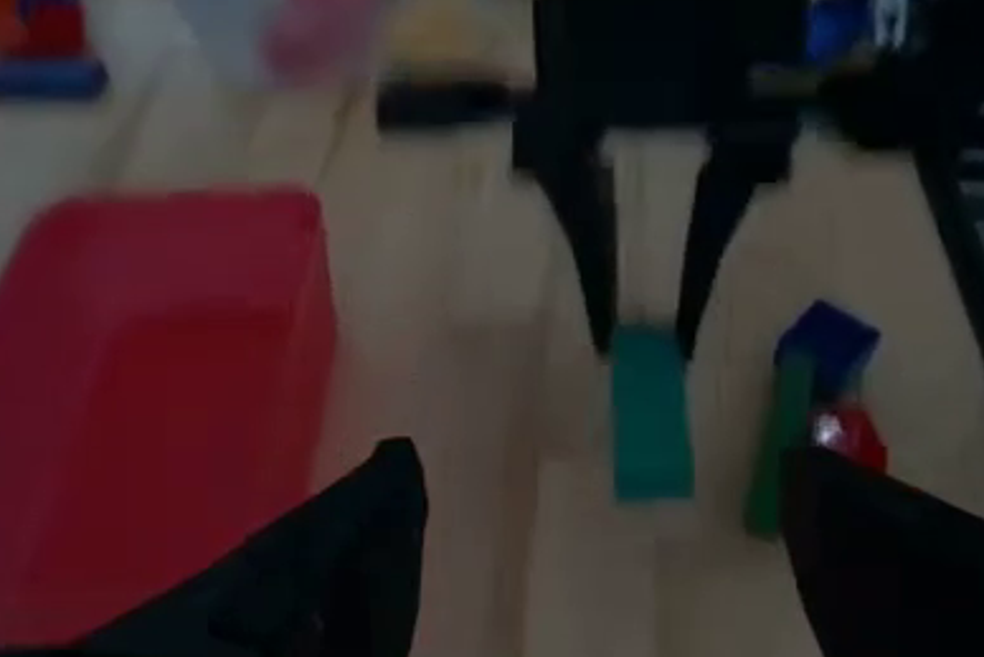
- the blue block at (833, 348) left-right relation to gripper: Right.
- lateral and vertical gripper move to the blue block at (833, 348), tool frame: Right: 11 cm, down: 6 cm.
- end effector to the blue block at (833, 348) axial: 23 cm.
